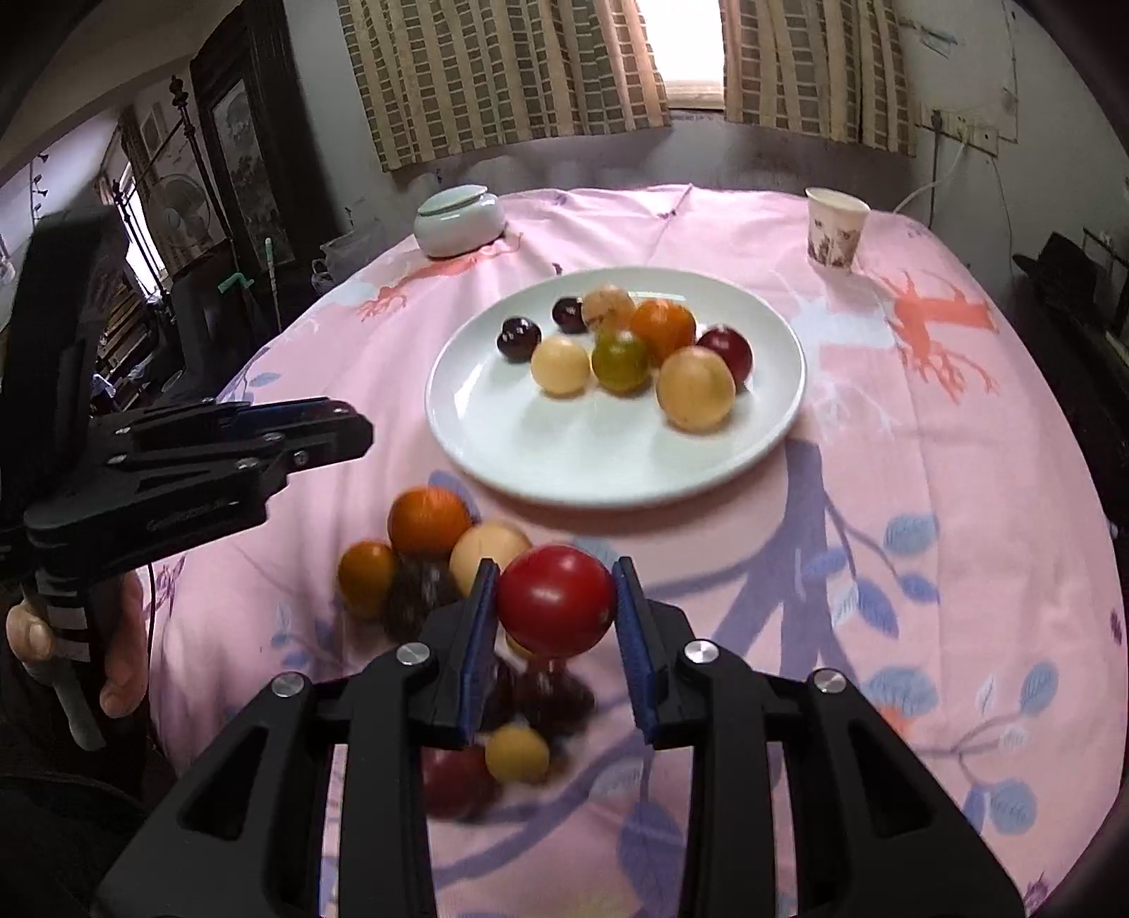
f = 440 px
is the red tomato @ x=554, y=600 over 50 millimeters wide Nope
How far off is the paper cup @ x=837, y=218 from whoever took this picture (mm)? 317
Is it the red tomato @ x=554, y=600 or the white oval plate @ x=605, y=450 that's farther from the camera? white oval plate
